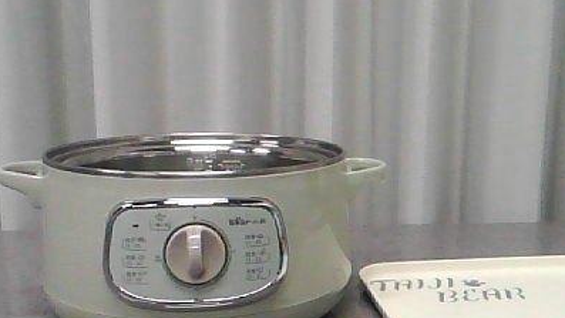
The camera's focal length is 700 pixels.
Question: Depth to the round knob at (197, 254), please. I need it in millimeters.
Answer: Approximately 442 millimeters.

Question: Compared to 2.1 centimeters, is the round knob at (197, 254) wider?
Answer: Yes.

